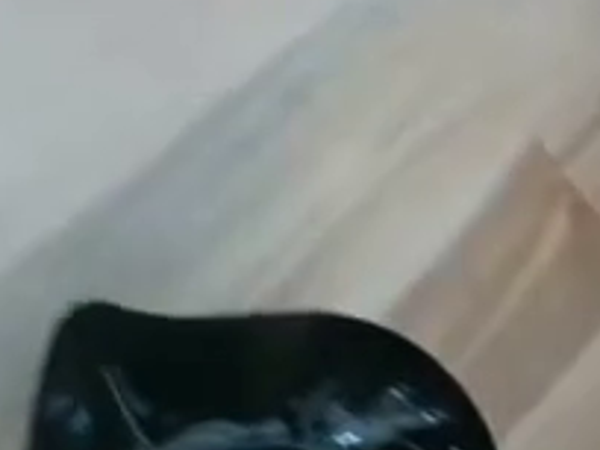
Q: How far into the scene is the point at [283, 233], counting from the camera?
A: 18.5 centimeters
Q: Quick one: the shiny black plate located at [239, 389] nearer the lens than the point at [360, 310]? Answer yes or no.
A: yes
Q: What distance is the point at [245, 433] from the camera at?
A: 14.1 centimeters
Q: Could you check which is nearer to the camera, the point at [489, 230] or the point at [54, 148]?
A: the point at [54, 148]
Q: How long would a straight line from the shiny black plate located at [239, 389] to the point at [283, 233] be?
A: 4.8 centimeters
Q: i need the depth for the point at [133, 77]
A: 18.0 centimeters
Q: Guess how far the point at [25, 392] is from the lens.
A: 15.9 centimeters
